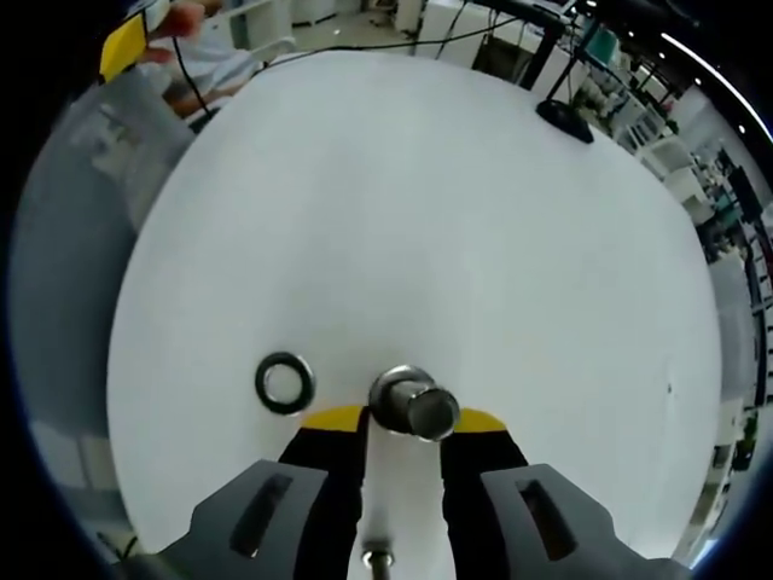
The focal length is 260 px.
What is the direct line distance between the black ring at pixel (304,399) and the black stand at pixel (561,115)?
428 millimeters
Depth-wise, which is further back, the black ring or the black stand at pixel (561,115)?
the black stand
